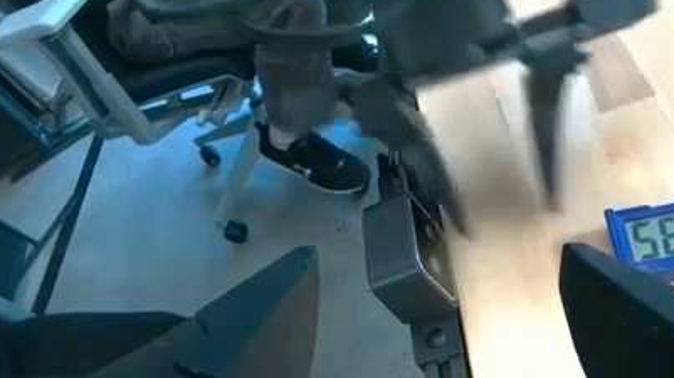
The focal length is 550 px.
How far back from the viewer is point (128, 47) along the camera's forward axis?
3.963ft

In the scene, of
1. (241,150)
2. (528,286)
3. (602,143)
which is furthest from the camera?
(241,150)

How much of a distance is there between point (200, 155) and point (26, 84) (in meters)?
1.211

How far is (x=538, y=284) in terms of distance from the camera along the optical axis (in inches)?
10.03

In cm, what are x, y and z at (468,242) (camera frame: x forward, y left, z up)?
(28.7, -7.1, -2.9)

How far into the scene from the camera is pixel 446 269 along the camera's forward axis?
26.5cm

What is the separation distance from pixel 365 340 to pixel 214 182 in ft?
2.676

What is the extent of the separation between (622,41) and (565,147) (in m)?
0.085

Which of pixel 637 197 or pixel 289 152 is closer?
pixel 637 197

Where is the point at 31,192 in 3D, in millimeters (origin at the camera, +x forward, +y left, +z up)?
(2363, 1233, -11)

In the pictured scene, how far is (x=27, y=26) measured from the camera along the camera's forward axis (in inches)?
38.97

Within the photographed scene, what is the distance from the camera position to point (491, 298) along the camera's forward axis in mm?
263

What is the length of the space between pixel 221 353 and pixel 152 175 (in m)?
2.037

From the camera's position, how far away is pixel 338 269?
137.7 cm

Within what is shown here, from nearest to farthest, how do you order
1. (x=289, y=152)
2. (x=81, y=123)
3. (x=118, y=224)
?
(x=289, y=152), (x=118, y=224), (x=81, y=123)

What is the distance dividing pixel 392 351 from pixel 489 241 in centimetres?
96.3

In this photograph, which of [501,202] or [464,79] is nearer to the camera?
[501,202]

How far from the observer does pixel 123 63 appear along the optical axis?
1.262 meters

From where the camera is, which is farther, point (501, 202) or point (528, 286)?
point (501, 202)

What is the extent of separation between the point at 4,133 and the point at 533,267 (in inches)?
103.69

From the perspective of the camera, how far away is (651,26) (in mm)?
308

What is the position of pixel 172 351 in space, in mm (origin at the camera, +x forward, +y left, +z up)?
(67, 19, -19)

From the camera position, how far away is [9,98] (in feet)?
7.941
